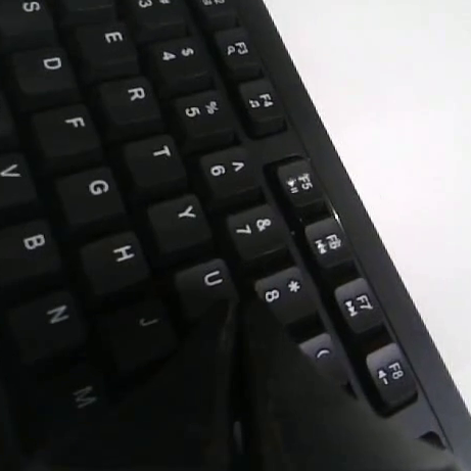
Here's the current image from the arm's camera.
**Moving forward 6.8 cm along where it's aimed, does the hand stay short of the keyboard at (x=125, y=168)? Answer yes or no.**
No.

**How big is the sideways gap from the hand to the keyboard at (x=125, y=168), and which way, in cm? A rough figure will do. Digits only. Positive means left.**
+3

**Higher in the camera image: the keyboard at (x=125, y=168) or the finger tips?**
The keyboard at (x=125, y=168).

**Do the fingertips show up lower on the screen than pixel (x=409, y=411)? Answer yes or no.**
No.

